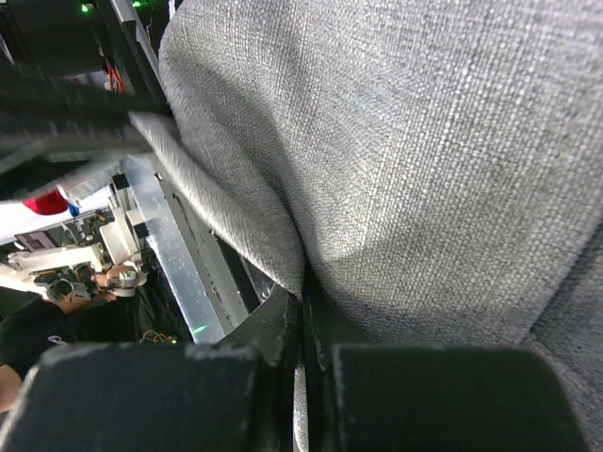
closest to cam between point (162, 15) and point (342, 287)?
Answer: point (342, 287)
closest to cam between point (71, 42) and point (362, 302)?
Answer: point (362, 302)
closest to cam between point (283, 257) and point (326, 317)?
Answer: point (326, 317)
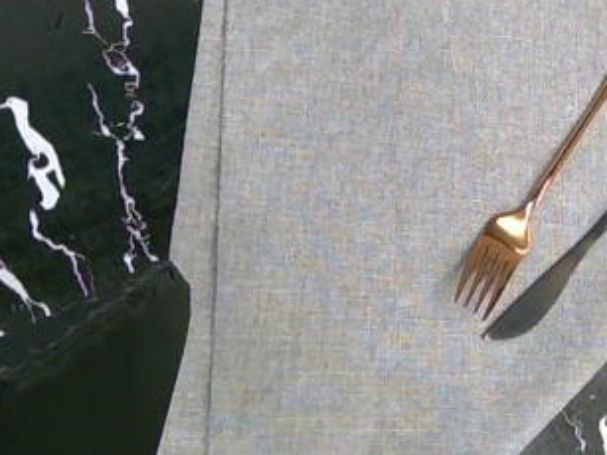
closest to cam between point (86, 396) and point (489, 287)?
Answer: point (86, 396)
